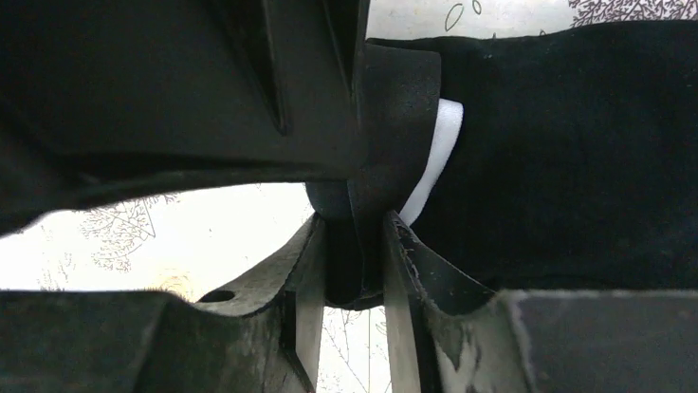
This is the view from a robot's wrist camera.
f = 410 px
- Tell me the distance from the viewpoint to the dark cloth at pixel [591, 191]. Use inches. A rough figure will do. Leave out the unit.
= 5
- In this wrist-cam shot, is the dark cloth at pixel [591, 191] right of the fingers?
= Yep.
